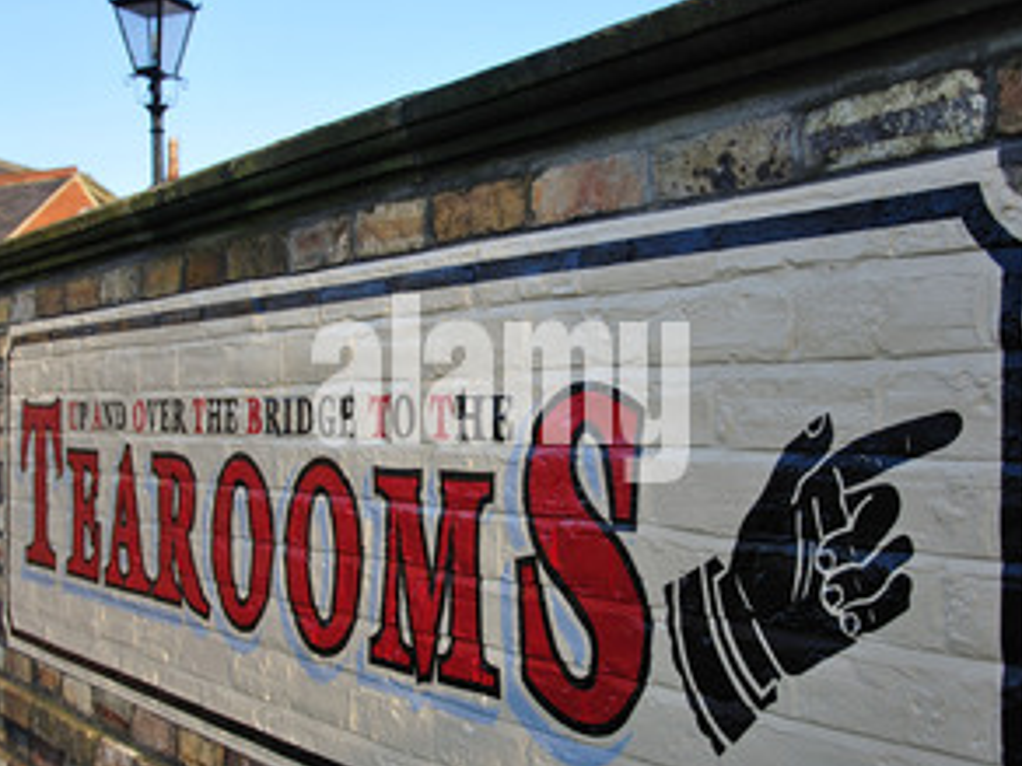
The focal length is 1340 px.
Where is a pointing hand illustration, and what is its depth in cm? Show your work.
Pixel: (799, 571)
Endpoints: (694, 711), (936, 414)
Size in the image = √((936 − 694)² + (711 − 414)²) = 383 px
Physical size ≈ 32.2 cm
Depth = focal length × physical size ÷ size in the image = 1340 × 32.2 ÷ 383 = 112.7 cm
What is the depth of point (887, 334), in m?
1.071
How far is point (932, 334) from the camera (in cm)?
104.5
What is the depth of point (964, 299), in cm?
102.8
